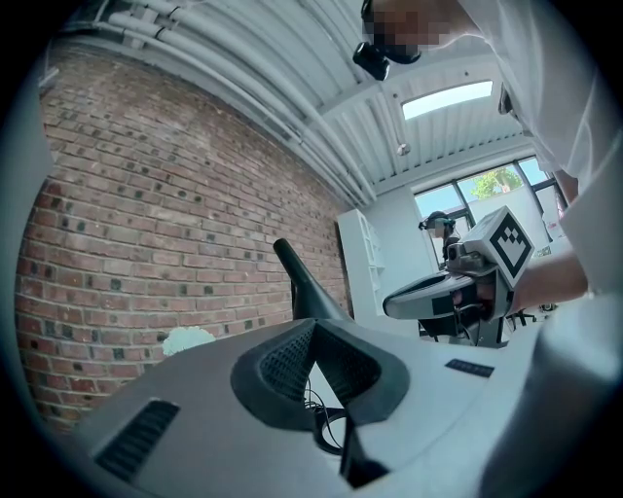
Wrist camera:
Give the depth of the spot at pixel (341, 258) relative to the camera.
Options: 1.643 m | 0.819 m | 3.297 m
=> 1.643 m
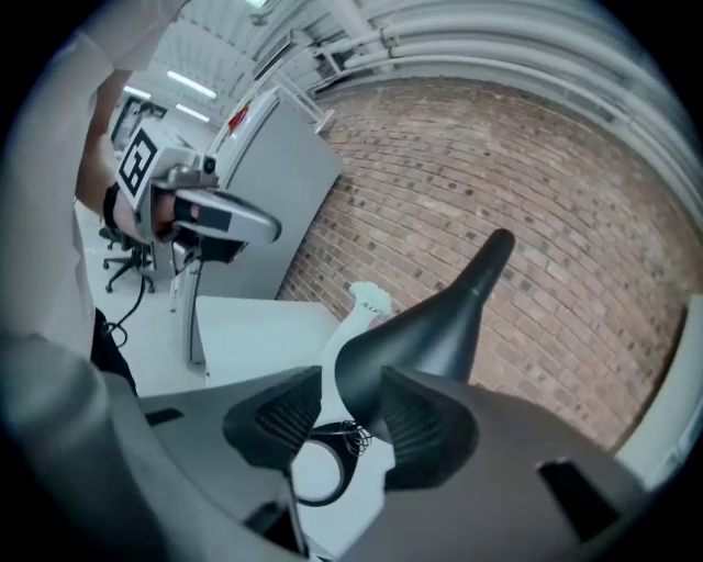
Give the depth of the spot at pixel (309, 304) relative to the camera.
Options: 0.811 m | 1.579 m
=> 0.811 m
